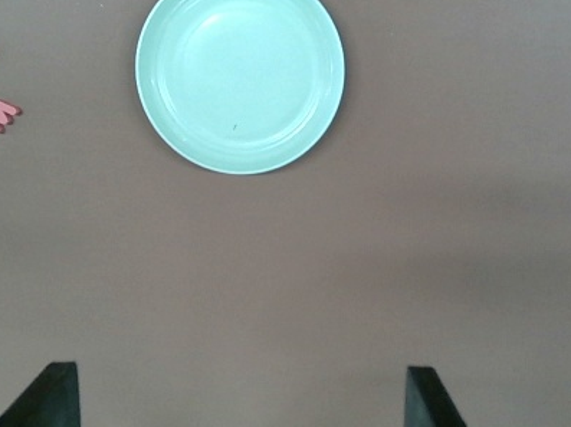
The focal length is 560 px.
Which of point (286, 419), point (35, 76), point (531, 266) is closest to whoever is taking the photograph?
point (35, 76)

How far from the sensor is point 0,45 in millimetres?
539

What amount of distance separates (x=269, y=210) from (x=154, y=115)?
15.3 centimetres

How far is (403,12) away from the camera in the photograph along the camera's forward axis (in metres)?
0.528

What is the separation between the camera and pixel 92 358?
0.641 meters

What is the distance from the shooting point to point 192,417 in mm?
663

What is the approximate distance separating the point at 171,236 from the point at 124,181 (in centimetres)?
7.6

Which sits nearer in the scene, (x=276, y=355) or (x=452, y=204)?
(x=452, y=204)

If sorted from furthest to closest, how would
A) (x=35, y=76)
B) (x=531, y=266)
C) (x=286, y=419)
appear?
1. (x=286, y=419)
2. (x=531, y=266)
3. (x=35, y=76)

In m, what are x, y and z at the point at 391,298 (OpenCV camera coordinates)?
(0.116, 0.092, 0.616)

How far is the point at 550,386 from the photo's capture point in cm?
64.7

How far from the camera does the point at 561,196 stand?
1.907ft

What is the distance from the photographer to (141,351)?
0.638m

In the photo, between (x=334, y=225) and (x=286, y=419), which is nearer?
(x=334, y=225)

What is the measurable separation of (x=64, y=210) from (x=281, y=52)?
283 mm

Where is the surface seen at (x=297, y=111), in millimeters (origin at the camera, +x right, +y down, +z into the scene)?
(11, -102, 552)

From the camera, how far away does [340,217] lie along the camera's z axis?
1.933 ft

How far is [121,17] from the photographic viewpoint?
0.531m

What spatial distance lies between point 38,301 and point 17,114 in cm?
20.8

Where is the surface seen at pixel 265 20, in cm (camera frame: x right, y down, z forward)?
(-1.9, -18.6, 52.5)

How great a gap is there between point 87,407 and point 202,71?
0.413m

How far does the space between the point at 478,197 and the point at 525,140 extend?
0.247ft

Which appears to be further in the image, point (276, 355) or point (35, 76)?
point (276, 355)
